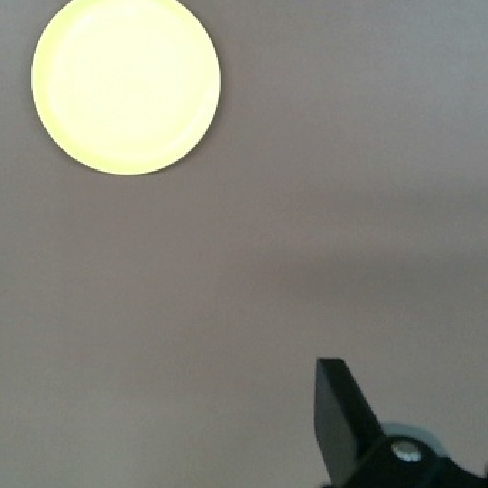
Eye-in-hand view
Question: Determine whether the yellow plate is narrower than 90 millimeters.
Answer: Nope

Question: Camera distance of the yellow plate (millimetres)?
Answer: 555 millimeters

